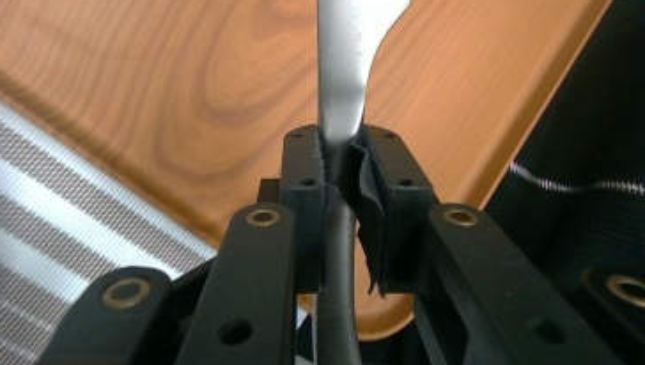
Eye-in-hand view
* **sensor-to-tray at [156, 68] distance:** 6.5 inches
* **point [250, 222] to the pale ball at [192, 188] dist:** no pale ball visible
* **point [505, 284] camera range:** 2.3 inches
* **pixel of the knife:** [344, 94]
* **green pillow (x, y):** not in view
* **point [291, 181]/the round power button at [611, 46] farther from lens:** not in frame
